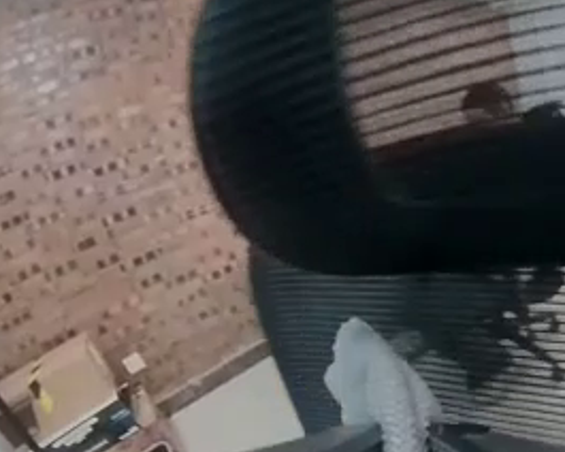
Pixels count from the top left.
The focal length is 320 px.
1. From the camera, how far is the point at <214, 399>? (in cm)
171.2 cm
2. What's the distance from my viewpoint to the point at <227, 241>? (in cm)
183.1 cm
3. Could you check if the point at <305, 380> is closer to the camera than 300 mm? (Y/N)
Y
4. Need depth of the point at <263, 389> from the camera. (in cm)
165.3 cm
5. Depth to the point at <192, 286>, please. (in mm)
1777 mm
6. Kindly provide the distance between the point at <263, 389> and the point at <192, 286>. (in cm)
65.4 cm
